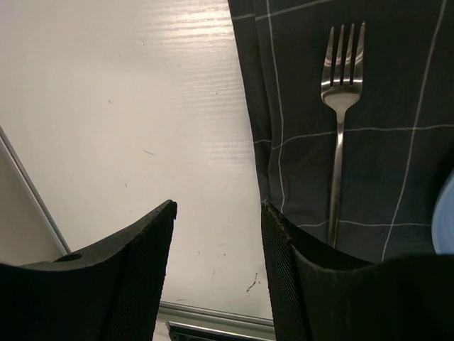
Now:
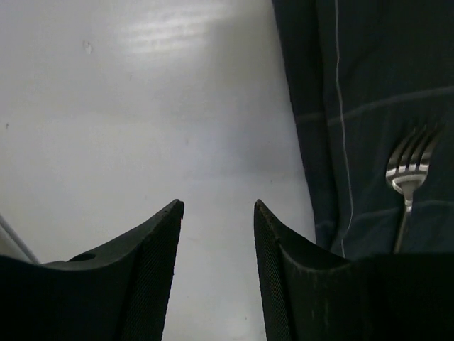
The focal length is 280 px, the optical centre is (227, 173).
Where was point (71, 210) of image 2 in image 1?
[46, 108]
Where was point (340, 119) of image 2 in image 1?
[272, 20]
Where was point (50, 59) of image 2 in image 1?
out of view
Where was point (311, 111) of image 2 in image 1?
[247, 11]
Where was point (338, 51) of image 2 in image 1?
out of view
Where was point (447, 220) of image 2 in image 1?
[382, 151]
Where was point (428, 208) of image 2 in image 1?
[363, 134]
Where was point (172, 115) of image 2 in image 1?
[129, 11]
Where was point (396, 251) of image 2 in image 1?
[333, 184]
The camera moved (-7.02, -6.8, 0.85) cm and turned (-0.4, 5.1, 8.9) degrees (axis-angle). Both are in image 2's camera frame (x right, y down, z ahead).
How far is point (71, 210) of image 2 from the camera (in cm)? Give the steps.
Same point in image 1: (46, 108)
Lens distortion: small
With the camera's turn undone = (46, 108) rotated by (0.4, -5.1, -8.9) degrees = (-1, 134)
Shift in y = 134 - 210 = -76 px
Pixels from centre = 134 - 173 = -39 px
Depth = (focal length * move down - pixels from centre * move ahead) / shift = (280 * (-6.8) - (-39) * 0.85) / (-76) = (-1904 - (-33.15)) / (-76) = -1870.85 / (-76) = 24.6 cm
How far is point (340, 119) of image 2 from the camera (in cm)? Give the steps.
Same point in image 1: (272, 20)
Lens distortion: small
With the camera's turn undone = (272, 20) rotated by (0.4, -5.1, -8.9) degrees = (223, 15)
Shift in x = 223 - 340 = -117 px
Pixels from centre = 223 - 227 = -4 px
Depth = (focal length * move right - pixels from centre * move ahead) / shift = (280 * (-7.02) - (-4) * 0.85) / (-117) = (-1965.6 - (-3.4)) / (-117) = -1962.2 / (-117) = 16.8 cm
